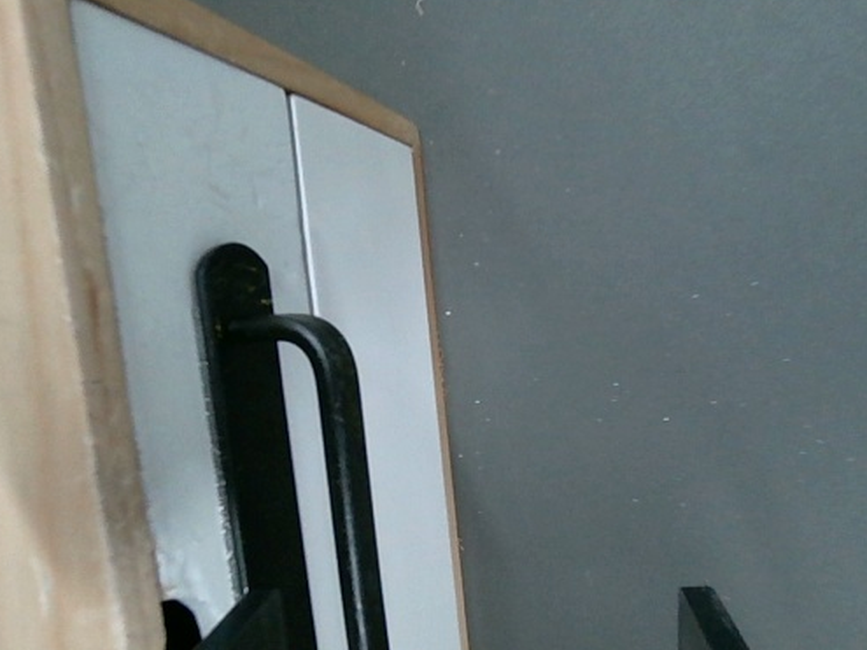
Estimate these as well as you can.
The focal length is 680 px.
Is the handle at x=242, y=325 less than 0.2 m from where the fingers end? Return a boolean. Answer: True
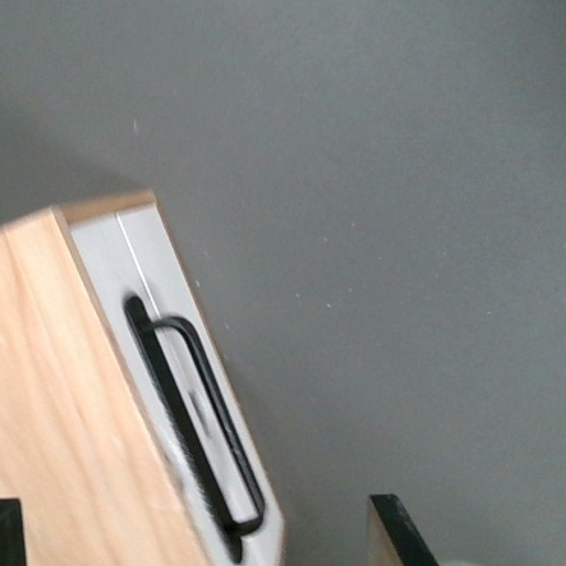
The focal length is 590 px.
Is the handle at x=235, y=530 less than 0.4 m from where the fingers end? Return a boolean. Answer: True
